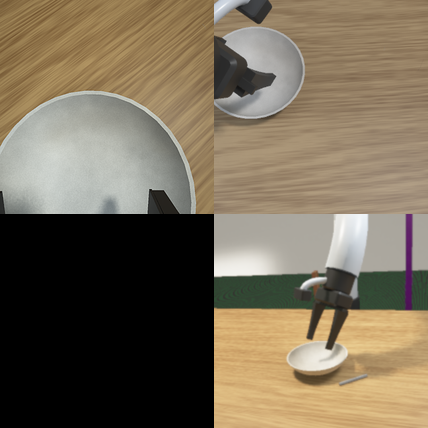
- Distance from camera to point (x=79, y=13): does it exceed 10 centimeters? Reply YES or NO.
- YES.
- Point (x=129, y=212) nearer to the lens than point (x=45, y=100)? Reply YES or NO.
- YES.
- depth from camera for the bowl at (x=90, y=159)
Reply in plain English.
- From the lens, the bowl at (x=90, y=159) is about 15.8 centimeters away.
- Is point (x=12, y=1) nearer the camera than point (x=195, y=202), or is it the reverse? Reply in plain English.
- For point (x=12, y=1) versus point (x=195, y=202), closer to the camera is point (x=195, y=202).
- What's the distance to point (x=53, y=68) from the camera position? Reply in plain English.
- The distance between the camera and point (x=53, y=68) comes out to 18.7 centimeters.
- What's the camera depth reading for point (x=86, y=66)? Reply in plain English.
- The depth of point (x=86, y=66) is 18.9 centimeters.
